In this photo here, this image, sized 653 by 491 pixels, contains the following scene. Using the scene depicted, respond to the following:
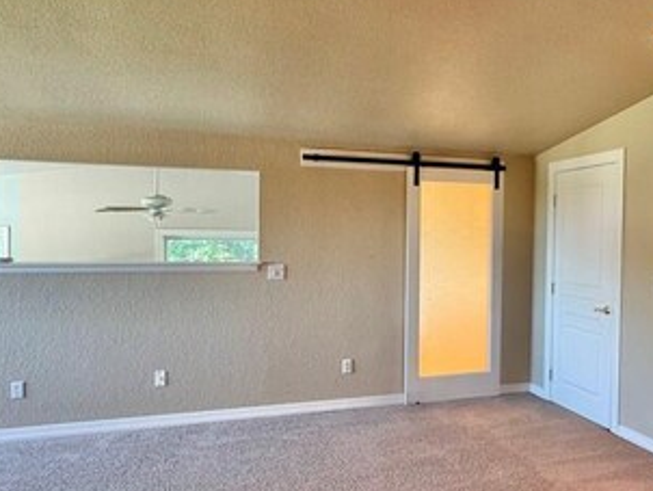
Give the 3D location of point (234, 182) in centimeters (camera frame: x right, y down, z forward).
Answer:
(-71, -52, 487)

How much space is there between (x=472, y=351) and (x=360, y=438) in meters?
1.61

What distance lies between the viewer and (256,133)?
4638 mm

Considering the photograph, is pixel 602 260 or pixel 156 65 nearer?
pixel 156 65

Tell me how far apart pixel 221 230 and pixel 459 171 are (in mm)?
2162

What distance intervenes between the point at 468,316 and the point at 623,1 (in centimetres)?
321

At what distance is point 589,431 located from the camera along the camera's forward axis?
13.8ft

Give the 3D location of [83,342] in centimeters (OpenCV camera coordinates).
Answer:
(-177, 73, 457)

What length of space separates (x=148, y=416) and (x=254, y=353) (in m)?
0.91

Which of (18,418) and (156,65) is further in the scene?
(18,418)

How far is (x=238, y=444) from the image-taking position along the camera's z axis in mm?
4210

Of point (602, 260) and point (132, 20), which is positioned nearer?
point (132, 20)

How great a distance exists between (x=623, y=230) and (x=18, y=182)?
4483 millimetres

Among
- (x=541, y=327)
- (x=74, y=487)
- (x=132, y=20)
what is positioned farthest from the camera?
(x=541, y=327)

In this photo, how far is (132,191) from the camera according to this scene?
4841 mm

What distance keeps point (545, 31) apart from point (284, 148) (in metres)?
2.39

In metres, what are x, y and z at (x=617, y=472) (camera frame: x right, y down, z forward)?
(1.89, 1.46, 3.44)

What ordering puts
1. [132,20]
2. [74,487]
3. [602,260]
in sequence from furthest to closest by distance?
[602,260] → [74,487] → [132,20]

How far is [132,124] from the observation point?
4.47 meters

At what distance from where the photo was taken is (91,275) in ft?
15.0

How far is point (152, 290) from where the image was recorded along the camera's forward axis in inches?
183

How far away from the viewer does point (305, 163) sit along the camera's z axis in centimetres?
483

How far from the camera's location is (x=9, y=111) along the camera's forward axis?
4.23m
